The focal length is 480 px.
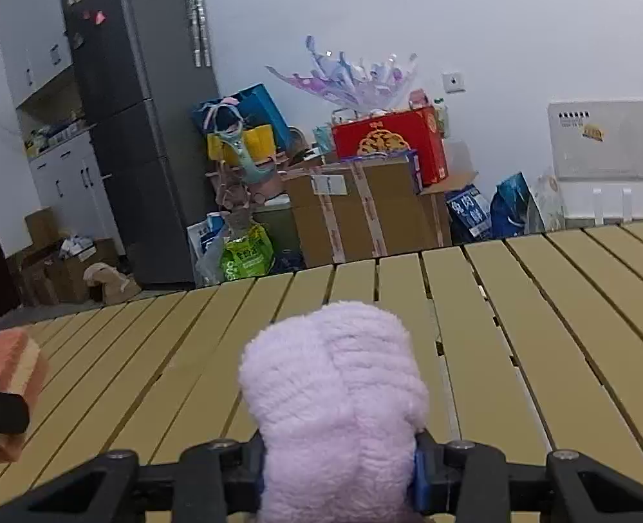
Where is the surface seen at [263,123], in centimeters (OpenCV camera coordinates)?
(-28.1, -66.5, 223.8)

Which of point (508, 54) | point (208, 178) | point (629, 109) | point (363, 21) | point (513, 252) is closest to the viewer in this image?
point (513, 252)

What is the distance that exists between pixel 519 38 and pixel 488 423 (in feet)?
6.321

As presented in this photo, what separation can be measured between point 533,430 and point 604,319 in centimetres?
16.6

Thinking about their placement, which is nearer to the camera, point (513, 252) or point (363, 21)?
point (513, 252)

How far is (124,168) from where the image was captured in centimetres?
233.4

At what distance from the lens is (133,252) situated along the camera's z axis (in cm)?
255.1

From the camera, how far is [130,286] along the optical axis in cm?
259.8

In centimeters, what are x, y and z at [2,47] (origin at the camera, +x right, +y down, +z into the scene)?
(-250.5, -174.3, 287.2)

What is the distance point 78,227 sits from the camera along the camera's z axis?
10.276 feet

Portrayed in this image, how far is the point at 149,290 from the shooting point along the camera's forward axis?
2620mm

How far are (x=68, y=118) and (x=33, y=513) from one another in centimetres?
355.6

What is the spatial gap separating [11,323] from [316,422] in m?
3.475

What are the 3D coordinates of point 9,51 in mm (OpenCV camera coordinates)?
(-2391, -1669, 2843)

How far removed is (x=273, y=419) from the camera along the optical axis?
10.9cm

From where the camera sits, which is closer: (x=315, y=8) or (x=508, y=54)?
(x=508, y=54)

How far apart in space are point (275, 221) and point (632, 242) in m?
1.858

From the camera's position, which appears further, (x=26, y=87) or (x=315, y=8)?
(x=26, y=87)

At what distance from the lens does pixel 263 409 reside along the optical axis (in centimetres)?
11.2

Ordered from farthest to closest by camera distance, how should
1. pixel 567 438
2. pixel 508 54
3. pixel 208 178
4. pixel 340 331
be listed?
pixel 208 178 → pixel 508 54 → pixel 567 438 → pixel 340 331

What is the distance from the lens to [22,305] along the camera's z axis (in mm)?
3138

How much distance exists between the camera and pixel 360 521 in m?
0.097

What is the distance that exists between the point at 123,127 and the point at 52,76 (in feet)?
3.655
